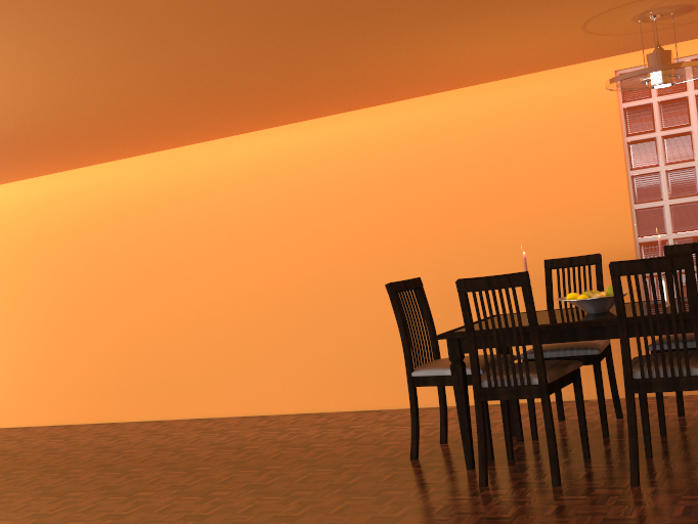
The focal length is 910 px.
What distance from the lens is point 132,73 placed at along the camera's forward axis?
11.4ft

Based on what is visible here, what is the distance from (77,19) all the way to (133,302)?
378 centimetres

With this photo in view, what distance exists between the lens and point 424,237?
17.2 ft

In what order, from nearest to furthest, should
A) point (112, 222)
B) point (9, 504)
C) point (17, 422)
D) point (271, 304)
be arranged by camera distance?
point (9, 504) < point (271, 304) < point (112, 222) < point (17, 422)

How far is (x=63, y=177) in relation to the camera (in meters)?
6.52

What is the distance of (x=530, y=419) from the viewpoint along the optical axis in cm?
407

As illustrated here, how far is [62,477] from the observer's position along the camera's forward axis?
15.6ft

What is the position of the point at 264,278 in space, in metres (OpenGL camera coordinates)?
(-0.53, -0.11, -5.78)

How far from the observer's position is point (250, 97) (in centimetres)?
422

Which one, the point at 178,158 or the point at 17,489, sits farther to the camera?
the point at 178,158

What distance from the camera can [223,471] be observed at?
171 inches

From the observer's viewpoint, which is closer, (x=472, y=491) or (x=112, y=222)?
(x=472, y=491)

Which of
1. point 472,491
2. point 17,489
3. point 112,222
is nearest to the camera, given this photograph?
point 472,491

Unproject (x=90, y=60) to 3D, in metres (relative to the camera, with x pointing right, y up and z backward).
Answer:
(-0.88, 0.69, -3.21)

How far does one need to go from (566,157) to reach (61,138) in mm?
2606

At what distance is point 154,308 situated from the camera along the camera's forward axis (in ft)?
20.4

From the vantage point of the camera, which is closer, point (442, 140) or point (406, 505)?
point (406, 505)

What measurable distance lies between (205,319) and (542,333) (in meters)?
3.04

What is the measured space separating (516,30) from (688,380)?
147cm

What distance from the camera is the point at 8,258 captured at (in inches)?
269

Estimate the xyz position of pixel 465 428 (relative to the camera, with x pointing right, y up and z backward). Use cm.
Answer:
(48, -68, -368)

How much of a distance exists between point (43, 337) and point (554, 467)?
456 cm

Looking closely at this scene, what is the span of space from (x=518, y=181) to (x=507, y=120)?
0.34 meters
